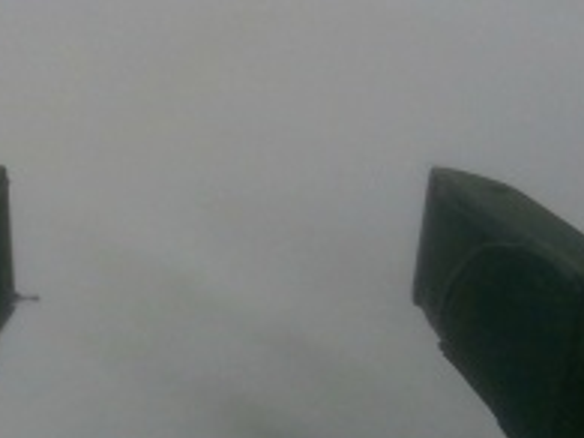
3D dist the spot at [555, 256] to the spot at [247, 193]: 4.5 inches
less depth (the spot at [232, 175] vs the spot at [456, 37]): The spot at [232, 175]
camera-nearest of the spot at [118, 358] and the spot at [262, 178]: The spot at [118, 358]
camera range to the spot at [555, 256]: 3.2 inches
